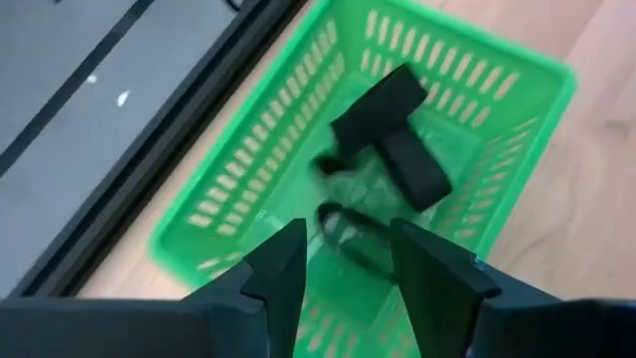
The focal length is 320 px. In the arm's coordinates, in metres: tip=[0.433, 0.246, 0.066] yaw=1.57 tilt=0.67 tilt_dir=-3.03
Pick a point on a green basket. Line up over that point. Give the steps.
Green basket: pixel (500, 89)
Spot straight below the gripper: (351, 255)
Offset right in the picture ≈ 0.070 m
Offset up in the picture ≈ 0.070 m
Picture right, in the arm's axes = (cos(yaw), sin(yaw)) = (cos(1.57), sin(1.57)) = (0.001, 1.000)
Picture up, in the arm's axes = (-sin(yaw), cos(yaw)) = (-1.000, 0.001)
Move = offset right × picture right + offset up × picture up = 0.070 × (0.001, 1.000) + 0.070 × (-1.000, 0.001) = (-0.070, 0.070) m
New position = tip + move = (0.433, 0.246) + (-0.070, 0.070) = (0.363, 0.316) m
Distance to move = √((-0.070)² + 0.070²) = 0.099 m
Lined up before the move (within 0.02 m)? 0.099 ≥ 0.02, so no
